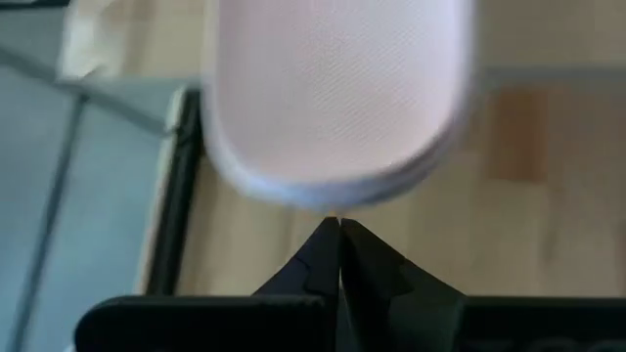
Pixel <605, 105> lies at roughly 22 centimetres from the camera.
The z-distance from the camera to pixel <565, 246> is 21 centimetres.
The estimated depth of pixel <169, 288> from the camera is 27 centimetres.
The camera depth at pixel <202, 233> is 28 centimetres.
In camera coordinates, pixel <210, 165> has a depth of 29 centimetres.
The camera depth at pixel <487, 192> is 23 centimetres.
In this image, the depth of pixel <193, 292> is roughly 27 centimetres.
As the crow flies, pixel <565, 246> to pixel <169, 288> is 30 centimetres.
